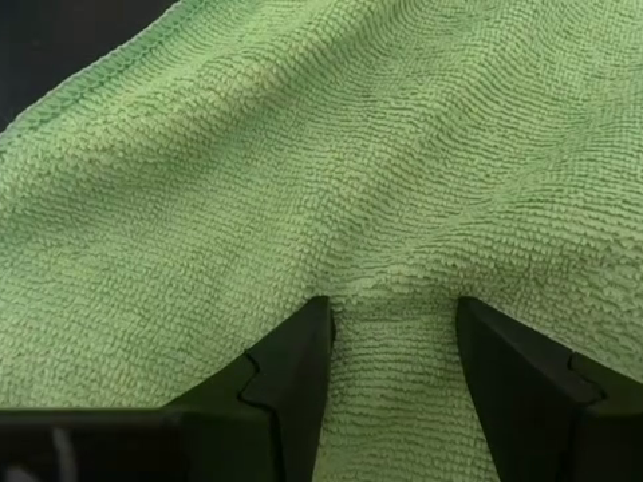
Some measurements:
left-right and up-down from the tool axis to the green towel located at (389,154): 0.1in to the left, 1.5in up.
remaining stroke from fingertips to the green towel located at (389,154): 0.6in.
